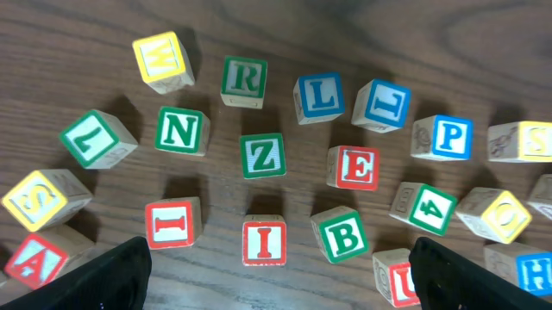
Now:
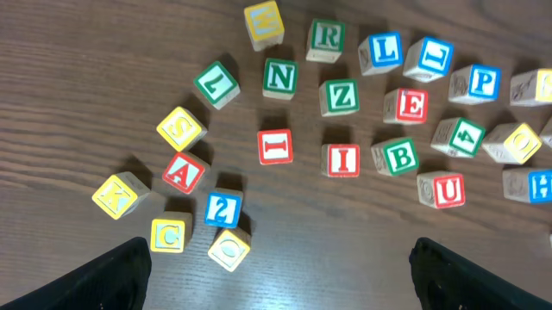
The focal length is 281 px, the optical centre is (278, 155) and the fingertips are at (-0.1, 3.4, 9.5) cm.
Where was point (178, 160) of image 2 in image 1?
[30, 245]
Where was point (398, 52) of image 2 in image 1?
[339, 99]
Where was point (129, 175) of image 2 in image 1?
out of view
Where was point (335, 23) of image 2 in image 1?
[254, 62]
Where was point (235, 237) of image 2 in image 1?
out of view
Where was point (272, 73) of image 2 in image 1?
[168, 126]
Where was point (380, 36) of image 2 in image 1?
[315, 78]
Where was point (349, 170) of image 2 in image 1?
[273, 257]
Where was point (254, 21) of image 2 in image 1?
[146, 57]
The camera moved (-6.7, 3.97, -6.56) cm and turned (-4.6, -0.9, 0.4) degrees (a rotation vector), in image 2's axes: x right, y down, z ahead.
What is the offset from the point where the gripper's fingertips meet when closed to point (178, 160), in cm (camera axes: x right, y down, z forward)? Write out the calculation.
Same point in image 1: (30, 245)
Lens distortion: small
With the camera's turn undone = (30, 245) rotated by (4.6, 0.9, -0.4) degrees = (44, 221)
Shift in x = 44 - 178 = -134 px
Pixels from centre = 44 - 278 = -234 px
Depth = (focal length × move right - pixels from centre × move ahead) / shift = (281 × (-6.7) - (-234) × (-6.56)) / (-134) = (-1882.7 - 1535.04) / (-134) = -3417.74 / (-134) = 25.5 cm
Right of the camera = (x - centre x) × depth / focal length = (178 - 278) × 25.5 / 281 = -9.1 cm
Down from the camera = (y - centre y) × depth / focal length = (160 - 155) × 25.5 / 281 = 0.5 cm
From the fingertips = (right, down, depth) - fingertips = (-9.1, 0.5, 25.5) - (-0.1, 3.4, 9.5) = (-9.0, -2.9, 16.0) cm
Would closing now pinch that exact spot? no
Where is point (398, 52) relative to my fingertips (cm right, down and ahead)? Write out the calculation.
Same point in image 1: (339, 99)
Lens distortion: small
With the camera's turn undone = (339, 99) rotated by (4.6, 0.9, -0.4) degrees = (344, 74)
Shift in x = 344 - 398 = -54 px
Pixels from centre = 344 - 278 = 66 px
Depth = (focal length × move right - pixels from centre × move ahead) / shift = (281 × (-6.7) - 66 × (-6.56)) / (-54) = (-1882.7 - (-432.96)) / (-54) = -1449.74 / (-54) = 26.8 cm
Right of the camera ≈ 11.7 cm
Down from the camera ≈ -9.9 cm
From the fingertips = (right, down, depth) - fingertips = (11.7, -9.9, 26.8) - (-0.1, 3.4, 9.5) = (11.8, -13.3, 17.3) cm
Would closing now pinch that exact spot? no
